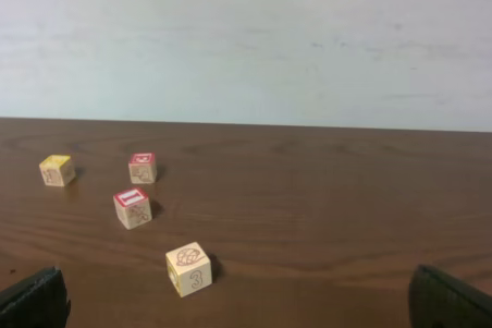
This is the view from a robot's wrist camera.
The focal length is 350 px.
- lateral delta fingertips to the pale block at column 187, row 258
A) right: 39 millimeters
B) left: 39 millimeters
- B)
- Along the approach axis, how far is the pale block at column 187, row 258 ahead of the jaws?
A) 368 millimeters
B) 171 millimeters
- B)
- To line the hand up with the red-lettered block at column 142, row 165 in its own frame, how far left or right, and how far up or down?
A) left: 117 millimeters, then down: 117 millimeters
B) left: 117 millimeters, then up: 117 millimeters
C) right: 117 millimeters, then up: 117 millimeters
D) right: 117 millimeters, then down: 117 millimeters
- A)
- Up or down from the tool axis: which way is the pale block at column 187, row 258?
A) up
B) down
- B)
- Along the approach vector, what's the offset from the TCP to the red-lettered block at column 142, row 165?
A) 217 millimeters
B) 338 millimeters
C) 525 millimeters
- B)
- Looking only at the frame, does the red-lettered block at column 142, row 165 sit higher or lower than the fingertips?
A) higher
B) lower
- A)
